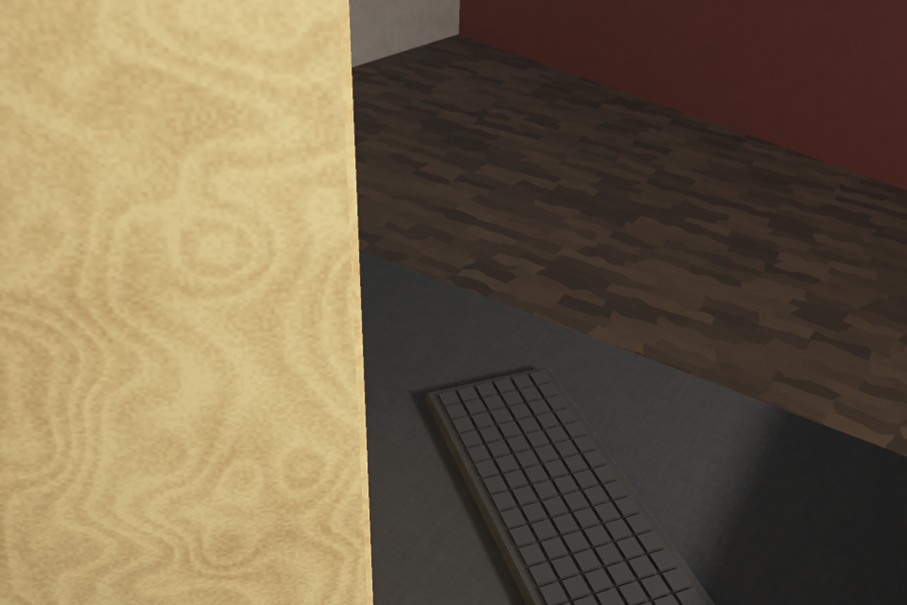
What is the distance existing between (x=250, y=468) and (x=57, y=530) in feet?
0.314

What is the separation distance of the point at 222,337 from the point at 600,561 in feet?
1.372

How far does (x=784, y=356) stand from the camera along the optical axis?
2424 millimetres

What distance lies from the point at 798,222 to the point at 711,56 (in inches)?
37.49

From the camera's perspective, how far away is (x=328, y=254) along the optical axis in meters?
0.346

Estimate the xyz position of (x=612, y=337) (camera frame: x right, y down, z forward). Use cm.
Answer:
(45.8, 10.2, 247.1)

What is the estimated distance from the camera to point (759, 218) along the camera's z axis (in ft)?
10.041

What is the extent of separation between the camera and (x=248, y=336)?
362mm

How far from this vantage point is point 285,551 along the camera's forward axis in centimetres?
44.5

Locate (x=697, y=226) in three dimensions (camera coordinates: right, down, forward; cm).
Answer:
(85.3, -26.6, 300.4)

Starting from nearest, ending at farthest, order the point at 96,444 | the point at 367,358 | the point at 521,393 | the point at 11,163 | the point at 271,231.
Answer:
the point at 11,163, the point at 271,231, the point at 96,444, the point at 521,393, the point at 367,358

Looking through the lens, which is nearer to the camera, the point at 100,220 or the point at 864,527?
the point at 100,220

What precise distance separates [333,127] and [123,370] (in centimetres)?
13.9

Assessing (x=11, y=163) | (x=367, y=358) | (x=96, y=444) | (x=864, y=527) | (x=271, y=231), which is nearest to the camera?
(x=11, y=163)

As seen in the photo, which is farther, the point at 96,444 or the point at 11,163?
the point at 96,444

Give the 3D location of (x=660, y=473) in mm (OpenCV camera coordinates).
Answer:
(185, 152, 766)

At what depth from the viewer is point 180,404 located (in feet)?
1.233

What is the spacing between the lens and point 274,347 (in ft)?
1.206

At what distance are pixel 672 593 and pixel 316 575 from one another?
31.1 cm

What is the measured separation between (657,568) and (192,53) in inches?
21.01

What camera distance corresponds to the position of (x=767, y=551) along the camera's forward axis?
0.699 metres

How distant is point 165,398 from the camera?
372 millimetres

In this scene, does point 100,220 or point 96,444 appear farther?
point 96,444
